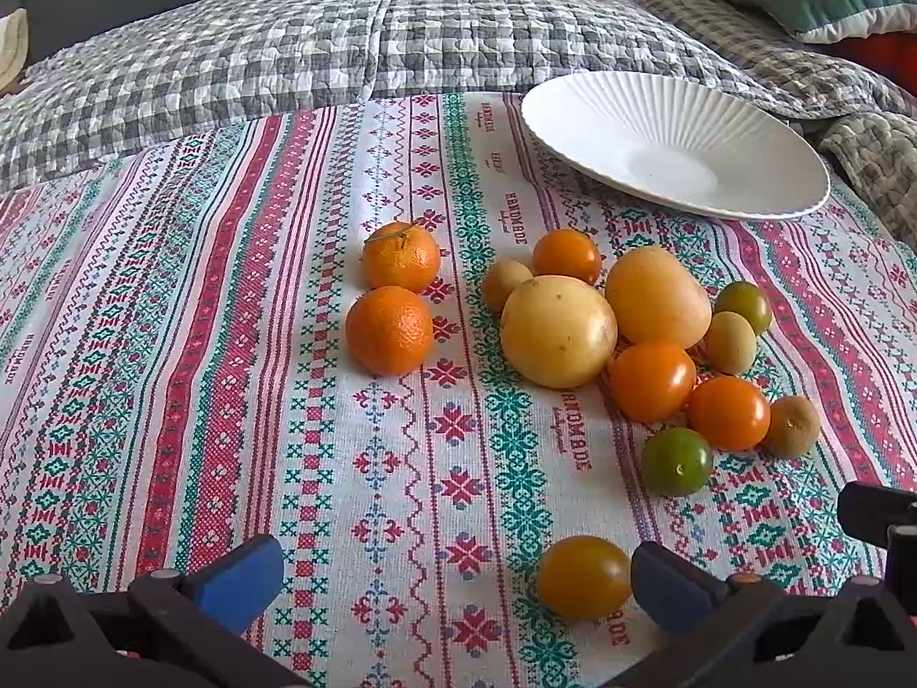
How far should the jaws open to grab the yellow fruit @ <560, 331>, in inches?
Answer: 1.9 in
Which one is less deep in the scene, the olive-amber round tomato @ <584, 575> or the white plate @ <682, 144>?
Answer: the olive-amber round tomato
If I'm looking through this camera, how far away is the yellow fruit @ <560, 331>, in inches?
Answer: 8.3 in
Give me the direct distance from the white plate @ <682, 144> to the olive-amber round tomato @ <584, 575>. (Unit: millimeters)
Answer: 338 mm
